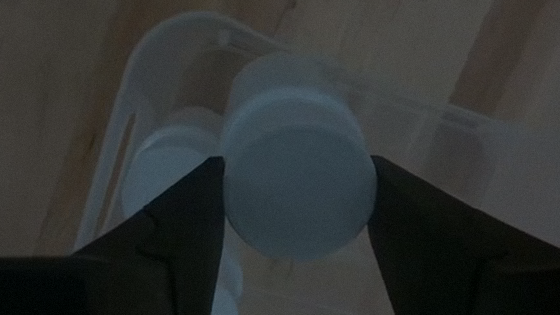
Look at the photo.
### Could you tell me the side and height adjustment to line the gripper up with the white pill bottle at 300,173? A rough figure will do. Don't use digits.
Right by zero millimetres / up by seven millimetres

